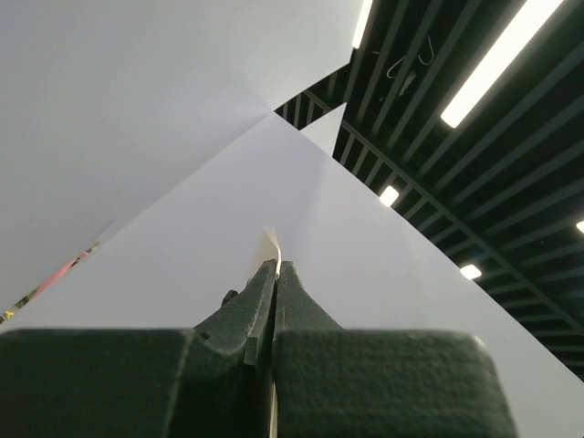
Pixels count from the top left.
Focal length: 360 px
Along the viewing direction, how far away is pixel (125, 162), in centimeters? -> Close to 71.0 centimeters.
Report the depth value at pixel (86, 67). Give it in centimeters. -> 50.9 centimeters.
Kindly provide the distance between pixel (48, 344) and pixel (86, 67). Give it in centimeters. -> My estimate is 59.9 centimeters.
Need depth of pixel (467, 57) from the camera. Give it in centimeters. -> It's 192.7 centimeters away.
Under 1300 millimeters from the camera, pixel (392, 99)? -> No
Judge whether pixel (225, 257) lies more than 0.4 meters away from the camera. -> Yes
